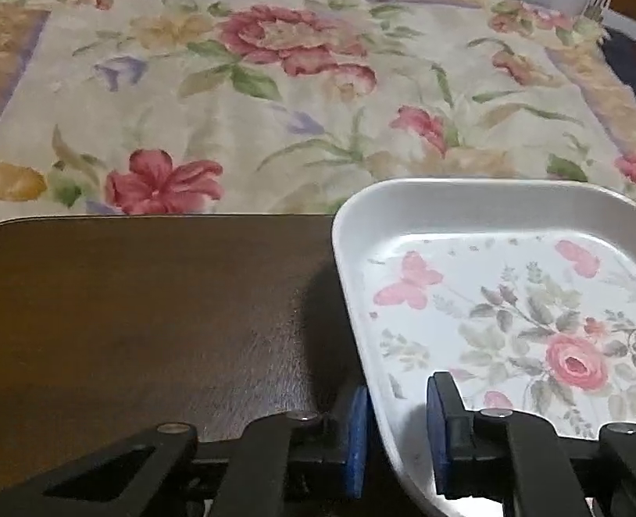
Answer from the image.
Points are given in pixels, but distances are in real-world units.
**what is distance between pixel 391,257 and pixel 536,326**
Around 6.0 cm

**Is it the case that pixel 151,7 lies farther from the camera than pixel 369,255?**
Yes

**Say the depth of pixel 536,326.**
Around 19.8 cm

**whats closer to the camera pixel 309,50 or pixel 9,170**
Pixel 9,170

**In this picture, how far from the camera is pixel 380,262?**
Around 21.7 cm

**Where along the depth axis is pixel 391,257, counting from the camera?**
Around 22.0 cm

